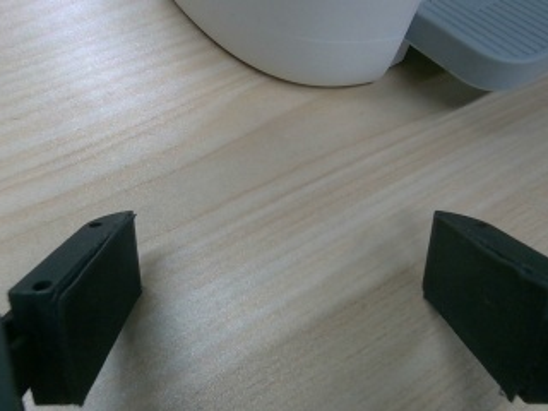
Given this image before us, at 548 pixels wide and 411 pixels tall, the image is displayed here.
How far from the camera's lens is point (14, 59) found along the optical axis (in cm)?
14.4

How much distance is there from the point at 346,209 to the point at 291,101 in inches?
1.94

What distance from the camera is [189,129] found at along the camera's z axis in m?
0.134

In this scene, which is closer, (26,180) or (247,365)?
(247,365)

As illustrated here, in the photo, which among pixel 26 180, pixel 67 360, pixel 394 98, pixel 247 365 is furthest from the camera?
pixel 394 98

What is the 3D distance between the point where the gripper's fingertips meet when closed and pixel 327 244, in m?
0.015

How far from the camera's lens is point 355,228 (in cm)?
12.1

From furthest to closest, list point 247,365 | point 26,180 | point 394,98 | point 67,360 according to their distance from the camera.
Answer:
point 394,98
point 26,180
point 247,365
point 67,360

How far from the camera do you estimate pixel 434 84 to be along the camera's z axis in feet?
0.506

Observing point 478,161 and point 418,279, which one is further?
point 478,161

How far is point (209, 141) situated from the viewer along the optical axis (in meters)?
0.133

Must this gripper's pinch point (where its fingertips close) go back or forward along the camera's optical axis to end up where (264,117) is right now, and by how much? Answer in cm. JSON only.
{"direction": "forward", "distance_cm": 2.6}

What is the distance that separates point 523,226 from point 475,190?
0.018 m

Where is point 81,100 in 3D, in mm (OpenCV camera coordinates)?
(-73, -40, 137)

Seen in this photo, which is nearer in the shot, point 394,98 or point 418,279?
point 418,279

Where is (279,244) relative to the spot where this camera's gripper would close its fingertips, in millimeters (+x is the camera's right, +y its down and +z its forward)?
(-2, 4, 2)

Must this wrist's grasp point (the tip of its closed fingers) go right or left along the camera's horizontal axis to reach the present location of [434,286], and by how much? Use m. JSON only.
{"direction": "right", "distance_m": 0.039}

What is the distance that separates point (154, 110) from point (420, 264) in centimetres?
10.7

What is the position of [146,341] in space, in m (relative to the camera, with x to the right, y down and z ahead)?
(-0.035, 0.037, 0.100)

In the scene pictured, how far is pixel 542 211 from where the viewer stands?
5.07 inches

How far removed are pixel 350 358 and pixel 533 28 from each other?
0.117 metres

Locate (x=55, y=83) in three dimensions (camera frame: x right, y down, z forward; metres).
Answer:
(-0.085, -0.048, 0.140)

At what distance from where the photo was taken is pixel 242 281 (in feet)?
0.360

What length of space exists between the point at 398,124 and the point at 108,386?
12.8 cm

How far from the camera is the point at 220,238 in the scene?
115 millimetres

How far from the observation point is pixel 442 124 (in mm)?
145

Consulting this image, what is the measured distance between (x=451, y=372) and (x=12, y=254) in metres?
0.131
